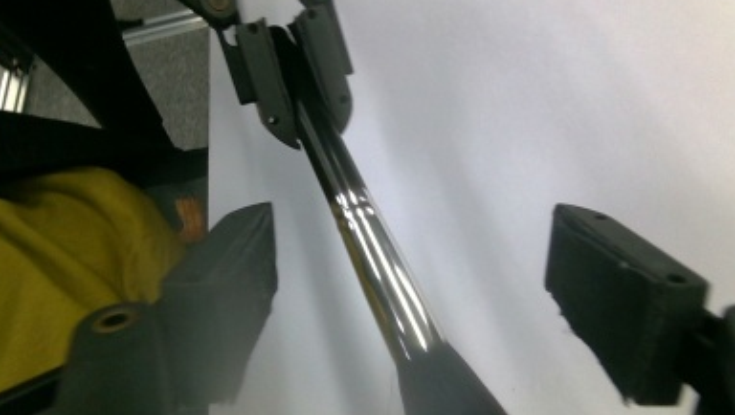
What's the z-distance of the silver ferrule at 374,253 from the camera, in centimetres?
10.9 cm from the camera.
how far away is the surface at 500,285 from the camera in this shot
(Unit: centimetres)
18.5 cm or so.
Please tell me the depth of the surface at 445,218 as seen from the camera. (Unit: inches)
Depth: 7.9 in.
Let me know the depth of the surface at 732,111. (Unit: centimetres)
20.6 cm, roughly.
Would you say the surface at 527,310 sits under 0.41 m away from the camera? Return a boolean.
true
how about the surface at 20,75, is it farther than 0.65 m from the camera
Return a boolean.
true
